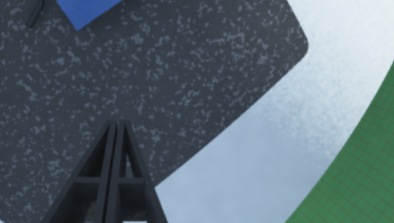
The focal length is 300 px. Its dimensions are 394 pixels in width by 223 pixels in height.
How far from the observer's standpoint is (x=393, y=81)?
421 mm

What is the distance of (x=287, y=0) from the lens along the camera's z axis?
227mm

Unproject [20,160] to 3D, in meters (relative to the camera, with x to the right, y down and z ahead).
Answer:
(-0.127, 0.037, 0.192)

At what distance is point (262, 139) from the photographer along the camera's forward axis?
0.854 ft

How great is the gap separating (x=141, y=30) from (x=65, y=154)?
10.5cm

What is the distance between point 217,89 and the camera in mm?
229

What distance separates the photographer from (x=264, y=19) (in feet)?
0.74

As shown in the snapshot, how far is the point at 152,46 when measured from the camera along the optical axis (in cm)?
20.1

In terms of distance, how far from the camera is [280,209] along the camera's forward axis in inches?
11.85

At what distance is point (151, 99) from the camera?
21.3 cm

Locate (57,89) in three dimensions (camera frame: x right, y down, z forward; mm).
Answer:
(-93, -14, 187)

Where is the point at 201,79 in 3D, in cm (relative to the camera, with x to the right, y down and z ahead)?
(0.3, -2.3, 22.2)

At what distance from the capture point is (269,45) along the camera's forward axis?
0.23 metres
